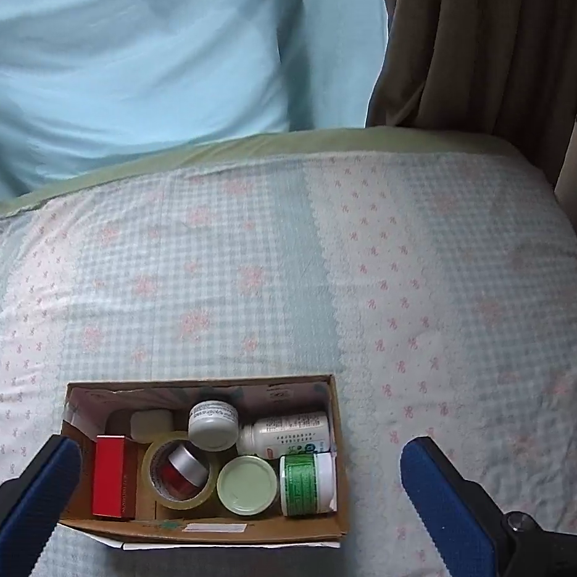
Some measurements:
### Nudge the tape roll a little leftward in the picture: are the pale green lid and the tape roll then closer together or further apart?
further apart

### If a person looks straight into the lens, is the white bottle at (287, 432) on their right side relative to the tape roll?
no

